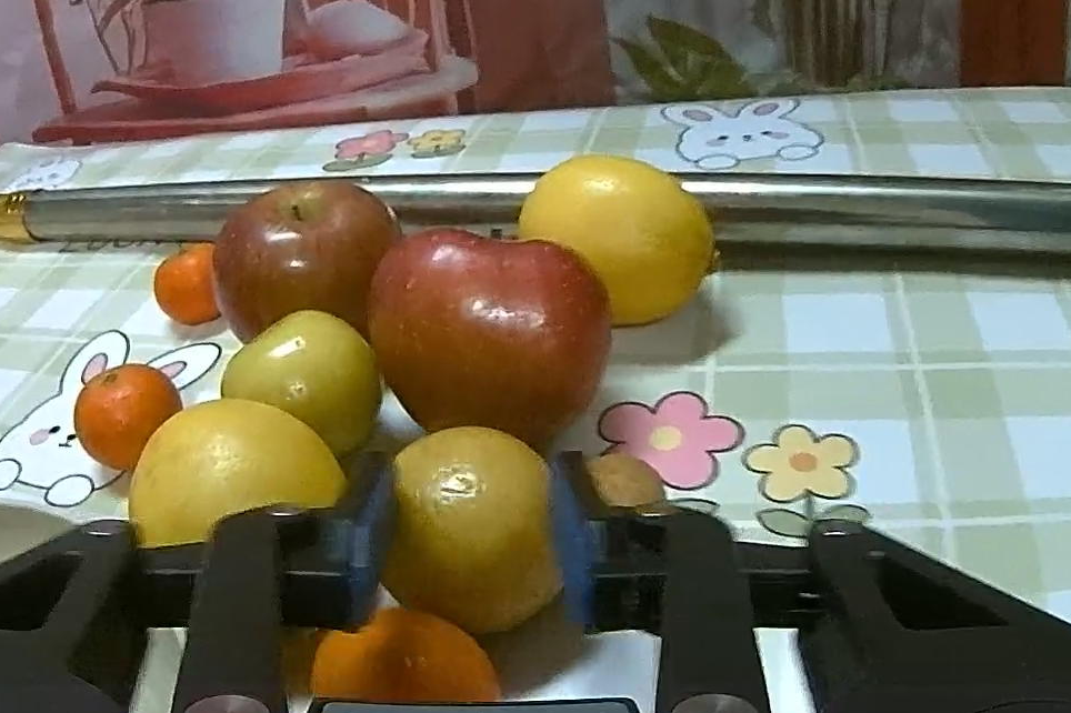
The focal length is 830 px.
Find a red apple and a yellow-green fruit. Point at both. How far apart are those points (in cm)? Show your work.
Red apple: pixel (483, 332), depth ≈ 21.1 cm
Yellow-green fruit: pixel (310, 367), depth ≈ 22.7 cm
Difference across the image ≈ 4.9 cm
Depth difference = 22.7 − 21.1 = 1.6 cm
Total distance = √(difference across the image² + depth difference²) = √(4.9² + 1.6²) = 5.2 cm
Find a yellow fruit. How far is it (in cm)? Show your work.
Pixel: (637, 227)
Edges: (554, 168), (692, 294)
Size in pixels = √((692 − 554)² + (294 − 168)²) = 187 px
Real size ≈ 6.0 cm
Depth = focal length × real size ÷ size in pixels = 830 × 6.0 ÷ 187 = 26.6 cm
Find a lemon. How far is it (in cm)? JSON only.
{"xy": [470, 558], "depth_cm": 14.7}
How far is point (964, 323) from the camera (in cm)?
24.0
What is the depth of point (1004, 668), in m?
0.056
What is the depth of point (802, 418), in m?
0.224
